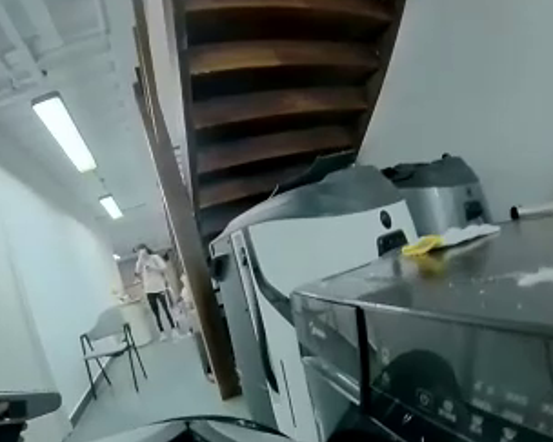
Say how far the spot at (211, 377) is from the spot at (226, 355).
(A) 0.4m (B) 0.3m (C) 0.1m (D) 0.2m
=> A
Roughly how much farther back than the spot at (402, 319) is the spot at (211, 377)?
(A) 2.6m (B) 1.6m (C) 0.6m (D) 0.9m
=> B
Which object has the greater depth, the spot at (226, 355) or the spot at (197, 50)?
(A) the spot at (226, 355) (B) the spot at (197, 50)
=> A
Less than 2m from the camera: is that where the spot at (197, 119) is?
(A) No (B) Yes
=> B
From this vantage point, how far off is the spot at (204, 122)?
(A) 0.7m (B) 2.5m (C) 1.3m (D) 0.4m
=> C
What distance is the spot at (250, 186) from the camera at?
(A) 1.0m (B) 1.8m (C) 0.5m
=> B
